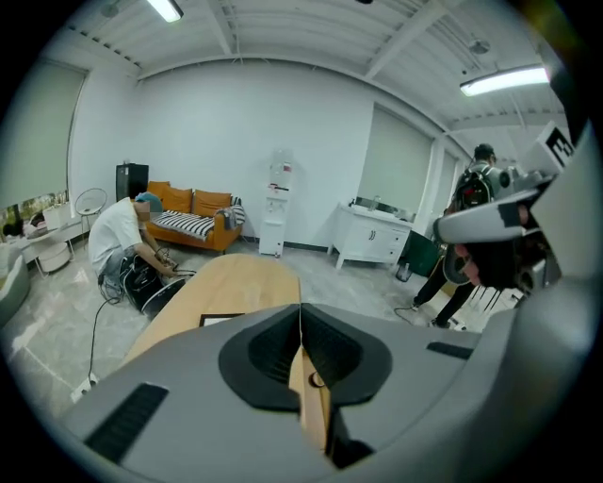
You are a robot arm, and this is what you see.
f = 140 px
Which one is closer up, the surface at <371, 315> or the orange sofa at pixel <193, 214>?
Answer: surface at <371, 315>
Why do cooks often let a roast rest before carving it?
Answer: Resting helps the meat hold on to its juices when it is cut.
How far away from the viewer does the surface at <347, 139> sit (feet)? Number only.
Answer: 5
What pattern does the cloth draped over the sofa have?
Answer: Black and white stripes
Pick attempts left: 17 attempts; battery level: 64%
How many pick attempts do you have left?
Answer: I have 17 attempts left.
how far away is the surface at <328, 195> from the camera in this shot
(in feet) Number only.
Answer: 6
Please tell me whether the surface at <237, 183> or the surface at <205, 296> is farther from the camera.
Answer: surface at <237, 183>
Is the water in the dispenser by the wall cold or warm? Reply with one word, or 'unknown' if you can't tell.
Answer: Unknown
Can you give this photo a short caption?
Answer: Two people in a white-walled room
